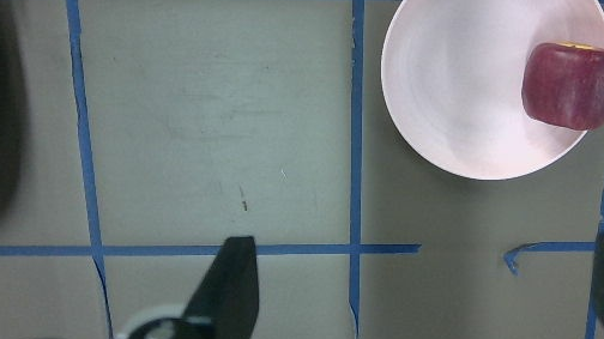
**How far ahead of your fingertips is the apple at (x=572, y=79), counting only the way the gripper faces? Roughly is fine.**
about 11 in

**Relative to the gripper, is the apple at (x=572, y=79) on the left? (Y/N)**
N

